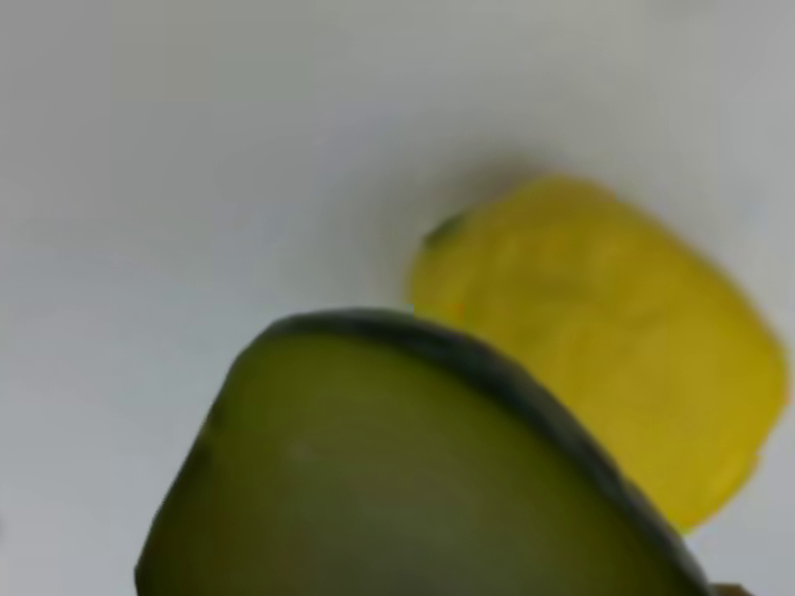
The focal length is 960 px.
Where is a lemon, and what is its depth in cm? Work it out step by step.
Position in the image: (557, 272)
Edges: (471, 211), (758, 450)
Apparent size = sqrt((758 - 471)^2 + (450 - 211)^2) = 373 px
Real size: about 7.5 cm
Distance = focal length * real size / apparent size = 960 * 7.5 / 373 = 19.3 cm
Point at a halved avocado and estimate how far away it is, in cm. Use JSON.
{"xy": [384, 498], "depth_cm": 8.3}
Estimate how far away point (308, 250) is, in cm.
21.7
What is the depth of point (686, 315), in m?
0.18
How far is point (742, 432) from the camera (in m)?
0.19
